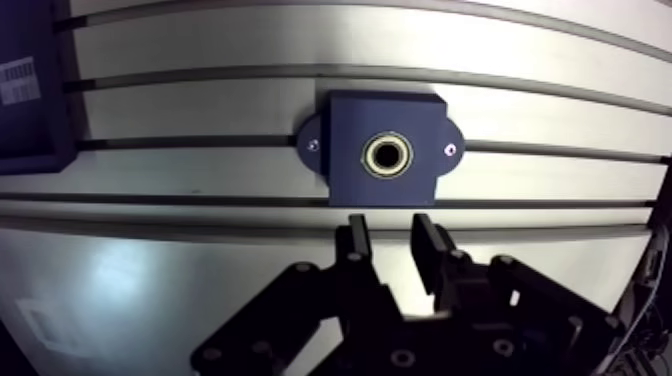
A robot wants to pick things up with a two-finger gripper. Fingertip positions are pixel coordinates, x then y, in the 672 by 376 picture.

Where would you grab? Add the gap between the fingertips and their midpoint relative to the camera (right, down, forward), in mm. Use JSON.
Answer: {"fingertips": [[324, 199], [328, 78]], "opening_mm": 90, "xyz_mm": [3, -34, 263]}

